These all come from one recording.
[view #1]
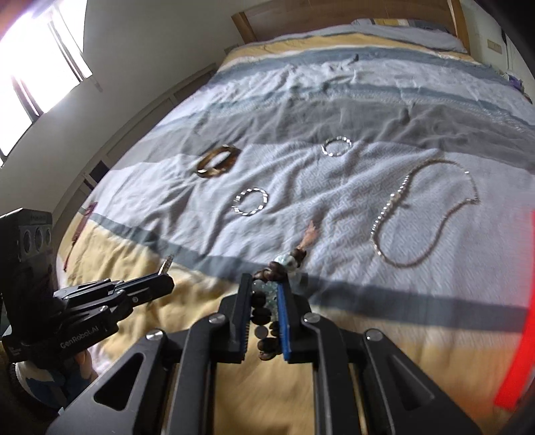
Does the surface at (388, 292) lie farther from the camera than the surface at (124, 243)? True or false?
false

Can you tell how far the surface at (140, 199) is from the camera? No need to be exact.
~35 cm

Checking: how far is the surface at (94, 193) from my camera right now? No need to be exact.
~58 cm

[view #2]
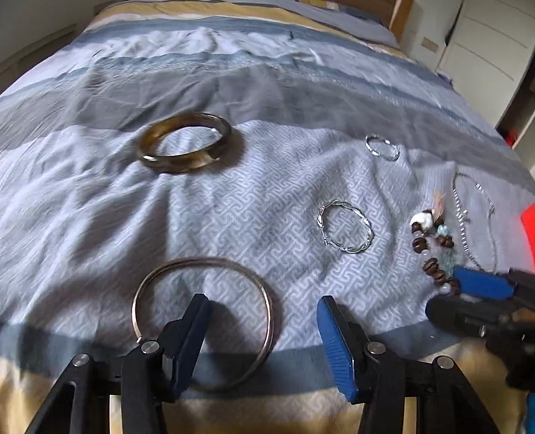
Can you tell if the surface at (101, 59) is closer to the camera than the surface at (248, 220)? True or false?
false

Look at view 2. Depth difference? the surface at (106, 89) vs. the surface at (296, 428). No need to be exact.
~15 cm

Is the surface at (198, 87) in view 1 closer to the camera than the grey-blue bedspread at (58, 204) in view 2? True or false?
false

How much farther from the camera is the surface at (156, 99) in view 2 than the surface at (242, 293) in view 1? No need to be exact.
12 cm

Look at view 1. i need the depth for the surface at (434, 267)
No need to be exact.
~12 cm

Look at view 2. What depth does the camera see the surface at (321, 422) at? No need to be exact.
~8 cm

